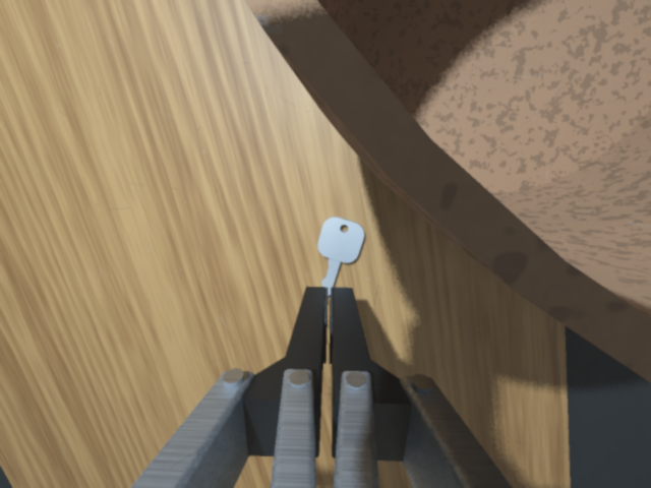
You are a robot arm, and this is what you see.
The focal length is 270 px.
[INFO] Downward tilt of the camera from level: 74°
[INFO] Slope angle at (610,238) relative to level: 85°
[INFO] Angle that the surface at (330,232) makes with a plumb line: 90°
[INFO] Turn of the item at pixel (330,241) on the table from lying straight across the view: 74°
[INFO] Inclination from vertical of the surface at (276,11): 90°
